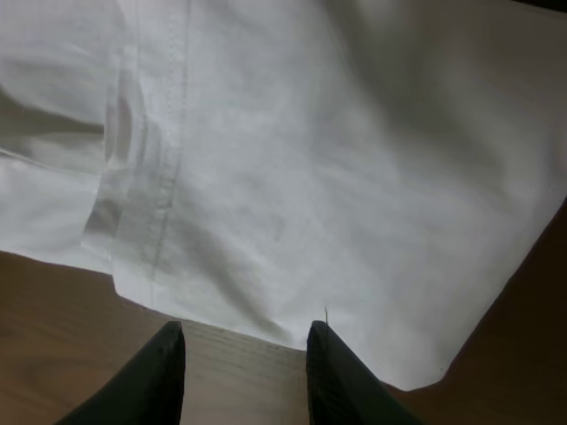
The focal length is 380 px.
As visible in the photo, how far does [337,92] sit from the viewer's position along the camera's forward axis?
0.530 feet

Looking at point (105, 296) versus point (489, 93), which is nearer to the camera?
point (489, 93)

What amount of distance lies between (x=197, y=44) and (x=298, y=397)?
21.3 cm

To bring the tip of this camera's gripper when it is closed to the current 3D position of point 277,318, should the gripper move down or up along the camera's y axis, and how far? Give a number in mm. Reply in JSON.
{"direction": "down", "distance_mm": 22}

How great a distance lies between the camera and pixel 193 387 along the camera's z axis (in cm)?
25.5

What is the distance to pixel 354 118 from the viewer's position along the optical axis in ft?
0.545

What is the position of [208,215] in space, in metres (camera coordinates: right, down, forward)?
(-0.037, 0.001, 0.186)

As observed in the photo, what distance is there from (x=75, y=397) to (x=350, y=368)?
0.950 feet

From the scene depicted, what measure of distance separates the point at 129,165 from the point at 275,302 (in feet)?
0.334

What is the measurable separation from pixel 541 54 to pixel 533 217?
0.068 metres

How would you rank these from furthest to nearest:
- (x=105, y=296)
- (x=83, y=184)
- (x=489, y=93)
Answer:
(x=105, y=296) → (x=83, y=184) → (x=489, y=93)

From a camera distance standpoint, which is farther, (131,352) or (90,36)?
(131,352)

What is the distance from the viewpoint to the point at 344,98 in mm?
162

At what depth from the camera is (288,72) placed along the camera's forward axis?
0.520ft

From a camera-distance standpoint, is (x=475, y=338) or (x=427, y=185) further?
(x=475, y=338)

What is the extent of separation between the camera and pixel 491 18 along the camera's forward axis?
147mm

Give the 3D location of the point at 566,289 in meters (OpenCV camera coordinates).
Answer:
(0.133, 0.036, 0.193)

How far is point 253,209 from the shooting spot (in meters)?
0.185

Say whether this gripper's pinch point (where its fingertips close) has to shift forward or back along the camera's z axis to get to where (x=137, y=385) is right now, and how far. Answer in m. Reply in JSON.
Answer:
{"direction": "back", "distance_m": 0.034}

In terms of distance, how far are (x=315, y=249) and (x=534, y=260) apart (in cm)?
10.0

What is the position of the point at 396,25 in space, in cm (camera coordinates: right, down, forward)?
(4.3, -7.1, 15.0)

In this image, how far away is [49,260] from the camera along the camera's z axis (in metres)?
0.214

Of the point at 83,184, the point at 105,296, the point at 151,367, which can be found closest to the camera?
the point at 151,367

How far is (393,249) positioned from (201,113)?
0.110 meters

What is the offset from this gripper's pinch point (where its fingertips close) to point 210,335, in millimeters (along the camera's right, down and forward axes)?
(-35, 41, 138)

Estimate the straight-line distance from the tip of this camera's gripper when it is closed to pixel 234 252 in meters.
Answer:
0.099

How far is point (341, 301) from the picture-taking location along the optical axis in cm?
19.9
